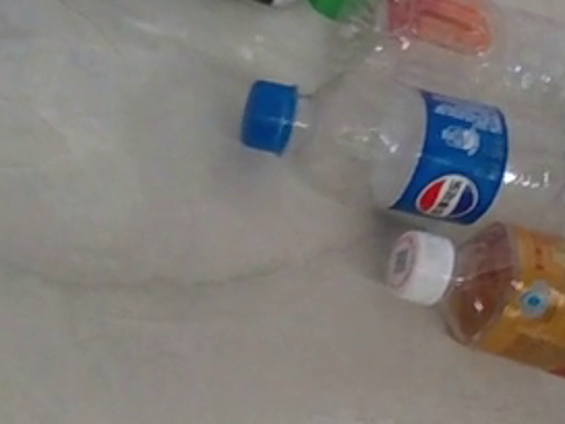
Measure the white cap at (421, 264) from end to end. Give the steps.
Real size ≈ 2.8 cm
Endpoints: (414, 300), (427, 235)
Size in the image = √((427 − 414)² + (300 − 235)²) = 66 px
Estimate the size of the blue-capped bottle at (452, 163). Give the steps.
Real size ≈ 15.3 cm
Endpoints: (247, 102), (564, 197)
Size in the image = √((564 − 247)² + (197 − 102)²) = 331 px
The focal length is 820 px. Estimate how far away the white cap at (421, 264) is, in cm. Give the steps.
Distance = focal length × real size / size in the image = 820 × 2.8 / 66 = 34.8 cm
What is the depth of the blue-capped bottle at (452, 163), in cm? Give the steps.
Distance = focal length × real size / size in the image = 820 × 15.3 / 331 = 37.9 cm
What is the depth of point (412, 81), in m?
0.373
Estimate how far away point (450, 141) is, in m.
0.348
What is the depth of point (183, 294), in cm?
34.1
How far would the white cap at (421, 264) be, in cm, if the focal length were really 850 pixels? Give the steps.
Distance = focal length × real size / size in the image = 850 × 2.8 / 66 = 36.1 cm
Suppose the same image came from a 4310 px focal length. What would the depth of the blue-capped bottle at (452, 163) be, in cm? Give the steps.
Distance = focal length × real size / size in the image = 4310 × 15.3 / 331 = 199.2 cm
